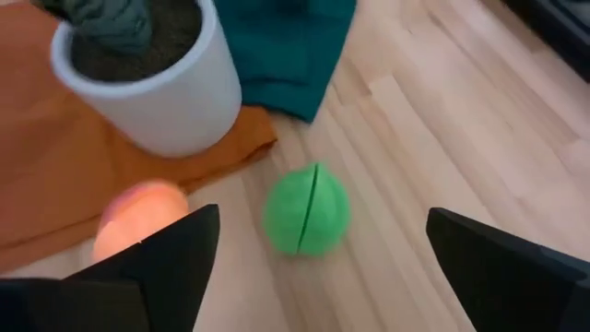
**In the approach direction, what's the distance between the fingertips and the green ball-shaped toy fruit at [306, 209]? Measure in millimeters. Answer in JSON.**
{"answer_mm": 37}

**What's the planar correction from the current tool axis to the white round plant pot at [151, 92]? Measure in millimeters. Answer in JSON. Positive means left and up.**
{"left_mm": 84, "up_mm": 38}

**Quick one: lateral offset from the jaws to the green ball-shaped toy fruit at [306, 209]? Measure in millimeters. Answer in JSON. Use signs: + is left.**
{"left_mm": 4}

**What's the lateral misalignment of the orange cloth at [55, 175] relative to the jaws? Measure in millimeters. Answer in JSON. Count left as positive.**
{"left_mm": 180}

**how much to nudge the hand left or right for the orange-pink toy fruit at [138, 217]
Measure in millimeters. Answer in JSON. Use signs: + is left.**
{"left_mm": 90}

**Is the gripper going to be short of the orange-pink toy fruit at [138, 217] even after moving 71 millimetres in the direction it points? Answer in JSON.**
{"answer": false}

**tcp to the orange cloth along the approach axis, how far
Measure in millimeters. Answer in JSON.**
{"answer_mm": 99}

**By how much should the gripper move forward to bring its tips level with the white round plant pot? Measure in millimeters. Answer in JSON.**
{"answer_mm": 62}

